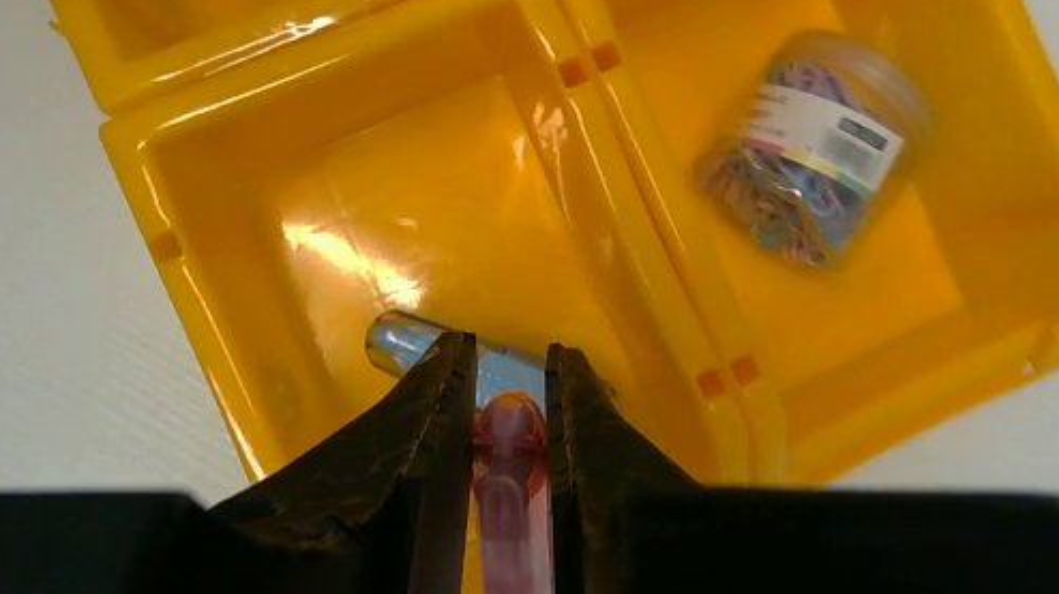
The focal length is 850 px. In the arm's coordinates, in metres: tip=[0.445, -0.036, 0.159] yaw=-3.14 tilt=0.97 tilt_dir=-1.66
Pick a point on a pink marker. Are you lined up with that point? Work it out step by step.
Pink marker: at (509, 432)
Going straight down, the gripper lands at: (475, 349)
Gap right in the picture ≈ -0.001 m
Gap up in the picture ≈ -0.012 m
Picture right, in the arm's axes = (cos(yaw), sin(yaw)) = (cos(-3.14), sin(-3.14)) = (-1.000, -0.002)
Picture up, in the arm's axes = (-sin(yaw), cos(yaw)) = (0.002, -1.000)
Move = gap right × picture right + gap up × picture up = -0.001 × (-1.000, -0.002) + (-0.012) × (0.002, -1.000) = (0.001, 0.012) m
Target = tip + move = (0.445, -0.036) + (0.001, 0.012) = (0.446, -0.024) m
Length of the move = √(0.001² + 0.012²) = 0.012 m
Lined up (within 0.02 m)? 0.012 < 0.02, so yes
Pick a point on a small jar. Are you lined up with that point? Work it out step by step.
Small jar: at (837, 121)
Going straight down, the gripper lands at: (475, 349)
Gap right in the picture ≈ 0.102 m
Gap up in the picture ≈ 0.068 m
Picture right, in the arm's axes = (cos(yaw), sin(yaw)) = (cos(-3.14), sin(-3.14)) = (-1.000, -0.002)
Picture up, in the arm's axes = (-sin(yaw), cos(yaw)) = (0.002, -1.000)
Move = gap right × picture right + gap up × picture up = 0.102 × (-1.000, -0.002) + 0.068 × (0.002, -1.000) = (-0.102, -0.068) m
Target = tip + move = (0.445, -0.036) + (-0.102, -0.068) = (0.343, -0.104) m
Length of the move = √((-0.102)² + (-0.068)²) = 0.123 m
Lined up (within 0.02 m)? 0.123 ≥ 0.02, so no
